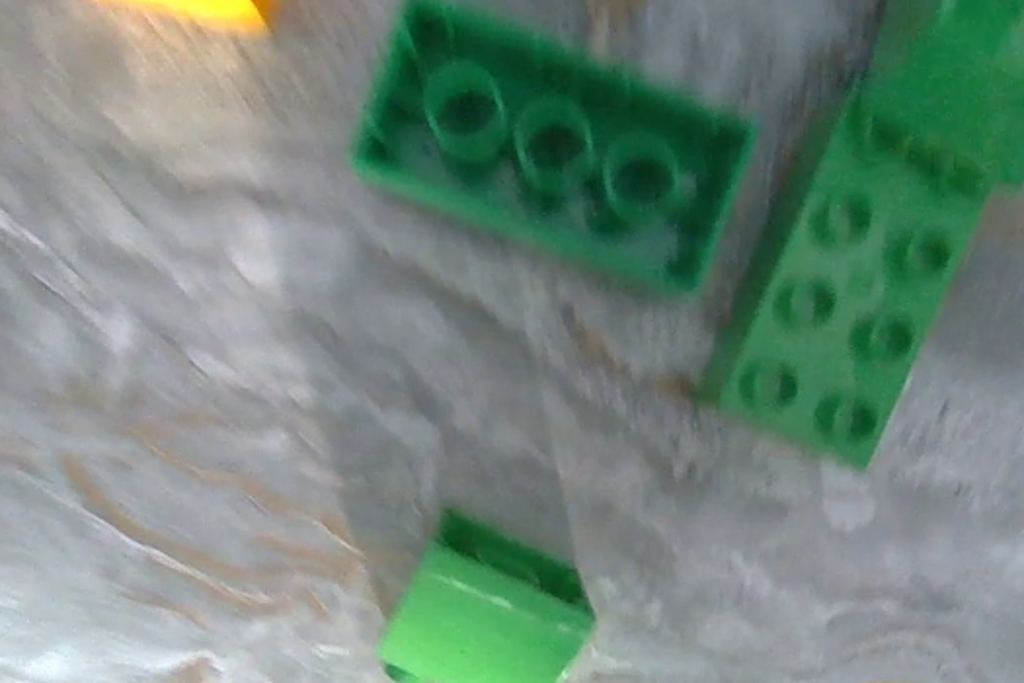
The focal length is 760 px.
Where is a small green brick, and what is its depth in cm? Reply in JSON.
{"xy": [488, 619], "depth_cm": 12.8}
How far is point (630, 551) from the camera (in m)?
0.160
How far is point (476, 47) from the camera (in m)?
0.130
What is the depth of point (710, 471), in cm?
15.9
